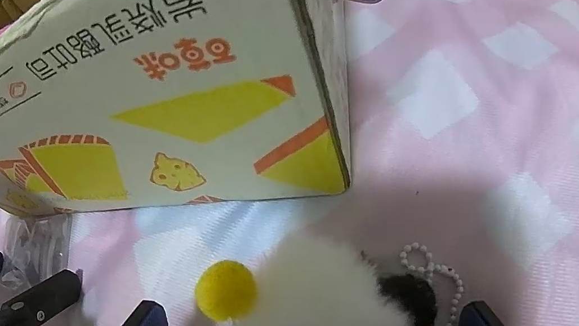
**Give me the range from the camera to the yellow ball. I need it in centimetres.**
8cm

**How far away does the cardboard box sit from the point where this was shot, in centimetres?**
8cm

